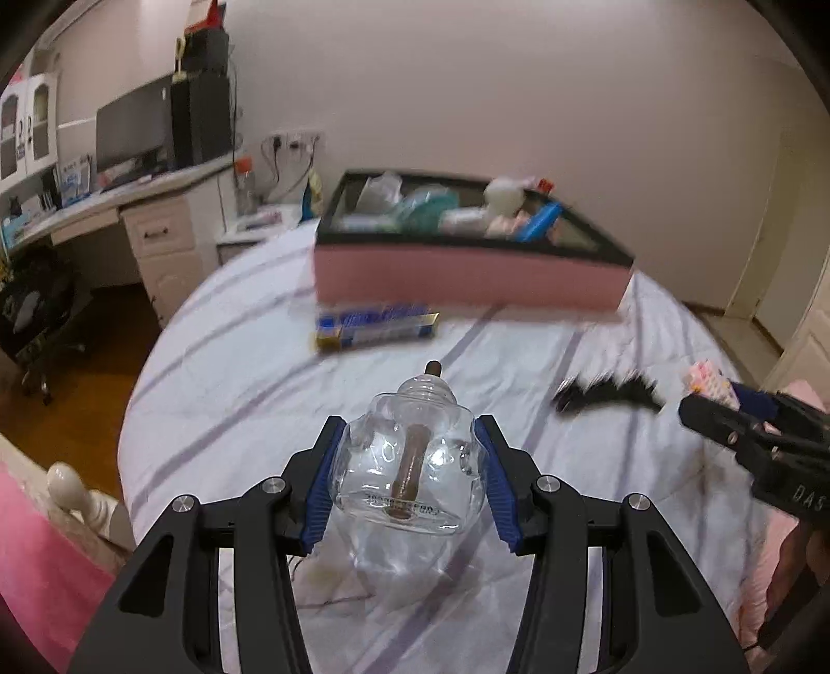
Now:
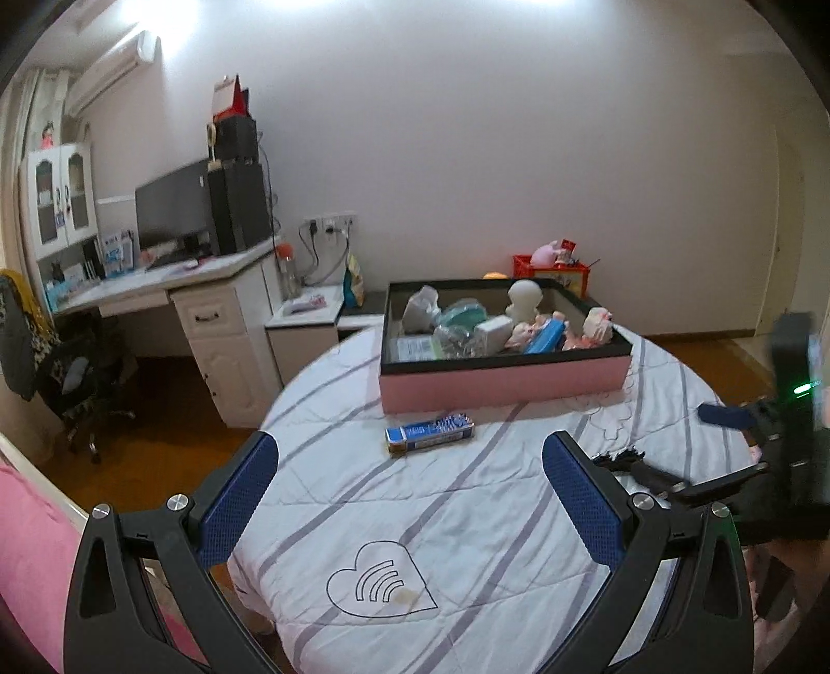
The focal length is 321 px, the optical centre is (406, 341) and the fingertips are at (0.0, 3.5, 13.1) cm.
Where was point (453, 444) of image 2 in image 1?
[407, 343]
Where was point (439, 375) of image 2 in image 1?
[392, 252]
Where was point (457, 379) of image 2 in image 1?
[415, 260]
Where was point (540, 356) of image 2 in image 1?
[525, 246]
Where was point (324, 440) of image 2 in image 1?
[235, 332]
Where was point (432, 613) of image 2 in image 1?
[364, 605]
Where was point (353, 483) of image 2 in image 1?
[262, 388]
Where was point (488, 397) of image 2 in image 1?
[456, 290]
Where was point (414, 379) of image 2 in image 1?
[359, 255]
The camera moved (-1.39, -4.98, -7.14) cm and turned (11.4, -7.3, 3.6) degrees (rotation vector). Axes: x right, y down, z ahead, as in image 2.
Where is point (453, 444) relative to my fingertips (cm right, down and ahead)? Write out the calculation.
In image 1: (407, 343)
Lens distortion: too large to triangulate
Depth ≈ 26.7 cm
Right of the camera ≈ 4.1 cm
Down from the camera ≈ 9.0 cm
From the fingertips = (right, down, depth) - fingertips = (4.1, 9.0, 26.7) - (0.0, 3.5, 13.1) = (4.1, 5.5, 13.6) cm
Between the fingers? no
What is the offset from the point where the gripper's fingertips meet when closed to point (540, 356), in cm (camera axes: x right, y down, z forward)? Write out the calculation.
In image 1: (525, 246)
Lens distortion: too large to triangulate
Depth ≈ 28.7 cm
Right of the camera ≈ 12.8 cm
Down from the camera ≈ 1.5 cm
From the fingertips = (right, down, depth) - fingertips = (12.8, 1.5, 28.7) - (0.0, 3.5, 13.1) = (12.8, -2.0, 15.6) cm
Between the fingers? no
